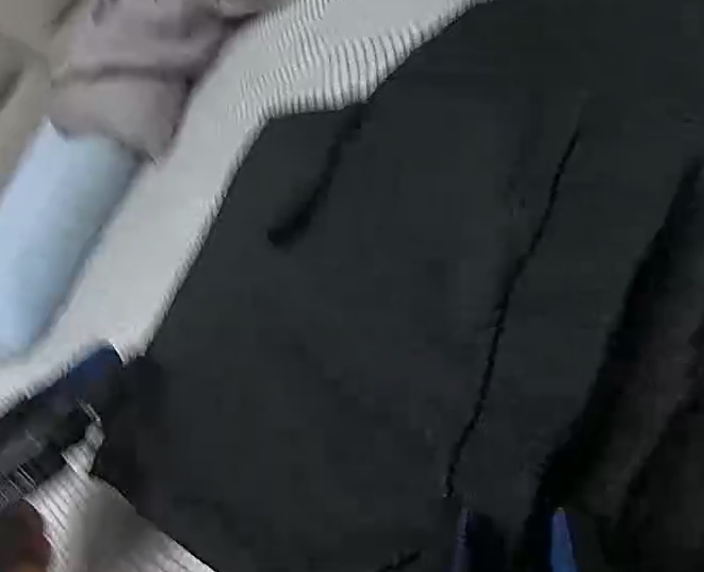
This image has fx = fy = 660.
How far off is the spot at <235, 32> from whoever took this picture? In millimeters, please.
975
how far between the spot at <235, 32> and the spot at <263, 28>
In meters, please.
0.100
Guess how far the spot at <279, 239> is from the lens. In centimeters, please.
33.9
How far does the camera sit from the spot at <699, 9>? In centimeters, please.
23.5
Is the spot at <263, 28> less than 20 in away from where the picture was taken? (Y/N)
N.
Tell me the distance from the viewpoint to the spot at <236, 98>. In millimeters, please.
760
